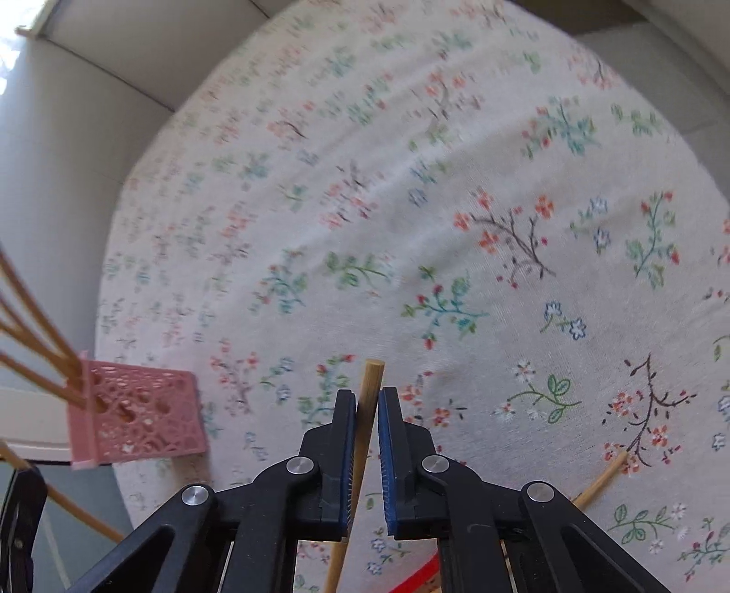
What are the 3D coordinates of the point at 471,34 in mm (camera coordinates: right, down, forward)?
(80, -210, 190)

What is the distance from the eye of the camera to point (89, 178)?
0.48 meters

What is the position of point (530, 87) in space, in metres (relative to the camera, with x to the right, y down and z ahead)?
(0.102, -0.138, 0.162)

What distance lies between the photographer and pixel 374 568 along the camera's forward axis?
153 millimetres

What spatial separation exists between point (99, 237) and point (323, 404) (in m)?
0.59

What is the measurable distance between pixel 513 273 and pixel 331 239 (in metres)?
0.11

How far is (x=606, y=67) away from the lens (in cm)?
13.9

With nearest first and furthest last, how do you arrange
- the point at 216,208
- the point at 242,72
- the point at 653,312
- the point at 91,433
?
the point at 653,312 → the point at 91,433 → the point at 216,208 → the point at 242,72

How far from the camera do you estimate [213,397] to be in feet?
0.76

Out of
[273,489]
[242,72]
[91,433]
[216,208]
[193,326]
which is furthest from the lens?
[242,72]

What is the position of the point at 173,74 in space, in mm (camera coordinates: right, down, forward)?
(-512, -617, 632)

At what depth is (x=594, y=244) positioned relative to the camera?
13.5 centimetres

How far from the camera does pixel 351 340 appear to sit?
7.36 inches

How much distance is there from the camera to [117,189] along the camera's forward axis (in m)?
0.54

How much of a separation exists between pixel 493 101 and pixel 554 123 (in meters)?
0.04

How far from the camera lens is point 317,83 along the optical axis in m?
0.26

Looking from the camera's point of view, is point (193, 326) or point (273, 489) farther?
point (193, 326)

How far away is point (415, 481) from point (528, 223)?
0.14 metres

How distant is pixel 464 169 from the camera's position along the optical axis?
17.3cm

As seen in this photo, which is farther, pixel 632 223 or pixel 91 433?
pixel 91 433

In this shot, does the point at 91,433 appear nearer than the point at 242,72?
Yes

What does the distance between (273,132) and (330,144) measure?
0.248 ft

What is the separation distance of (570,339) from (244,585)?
0.495 ft
